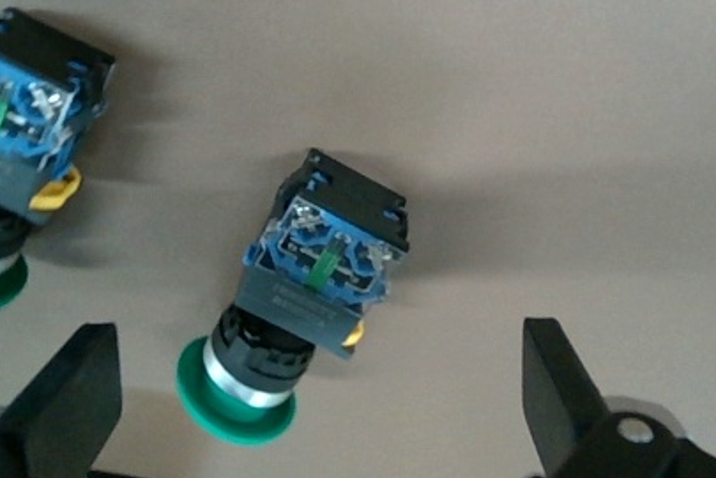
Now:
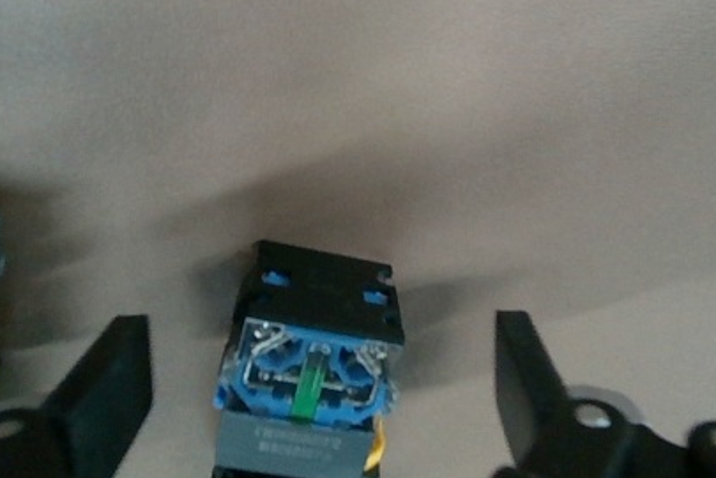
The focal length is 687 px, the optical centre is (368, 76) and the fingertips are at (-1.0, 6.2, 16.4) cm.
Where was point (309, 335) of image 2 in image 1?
[338, 224]
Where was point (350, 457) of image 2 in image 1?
[338, 329]
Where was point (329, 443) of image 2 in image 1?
[326, 313]
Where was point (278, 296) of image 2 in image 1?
[321, 189]
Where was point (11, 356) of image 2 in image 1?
[89, 182]
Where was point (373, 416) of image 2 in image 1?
[364, 304]
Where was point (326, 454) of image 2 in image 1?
[321, 320]
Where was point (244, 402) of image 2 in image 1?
[273, 261]
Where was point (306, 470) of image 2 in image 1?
[301, 329]
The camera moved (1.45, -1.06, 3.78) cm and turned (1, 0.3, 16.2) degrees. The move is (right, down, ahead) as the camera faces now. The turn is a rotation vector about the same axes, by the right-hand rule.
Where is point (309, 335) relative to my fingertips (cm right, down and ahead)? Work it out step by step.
Same point in image 1: (338, 224)
Lens distortion: small
Without the rotation = (338, 224) rotated by (-1, -0.3, -16.2) degrees = (379, 239)
Parallax in y = 239 − 335 = -96 px
Pixels from centre = 239 − 76 = 163 px
Depth = (focal length × move down − pixels from centre × move ahead) / parallax = (687 × (-1.06) − 163 × 3.78) / (-96) = (-728.22 − 616.14) / (-96) = -1344.36 / (-96) = 14.0 cm
Right of the camera = (x − centre x) × depth / focal length = (309 − 368) × 14.0 / 687 = -1.2 cm
Down from the camera = (y − centre y) × depth / focal length = (335 − 76) × 14.0 / 687 = 5.3 cm
Offset = (right, down, depth) − fingertips = (-1.2, 5.3, 14.0) − (-1.0, 6.2, 16.4) = (-0.2, -0.9, -2.4) cm
Between the fingers? maybe
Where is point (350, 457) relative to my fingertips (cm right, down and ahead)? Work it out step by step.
Same point in image 1: (338, 329)
Lens distortion: small
Without the rotation = (338, 329) rotated by (-1, -0.3, -16.2) degrees = (408, 341)
Parallax in y = 341 − 457 = -116 px
Pixels from centre = 341 − 76 = 265 px
Depth = (focal length × move down − pixels from centre × move ahead) / parallax = (687 × (-1.06) − 265 × 3.78) / (-116) = (-728.22 − 1001.7) / (-116) = -1729.92 / (-116) = 14.9 cm
Right of the camera = (x − centre x) × depth / focal length = (350 − 368) × 14.9 / 687 = -0.4 cm
Down from the camera = (y − centre y) × depth / focal length = (457 − 76) × 14.9 / 687 = 8.3 cm
Offset = (right, down, depth) − fingertips = (-0.4, 8.3, 14.9) − (-1.0, 6.2, 16.4) = (0.6, 2.1, -1.5) cm
Between the fingers? no
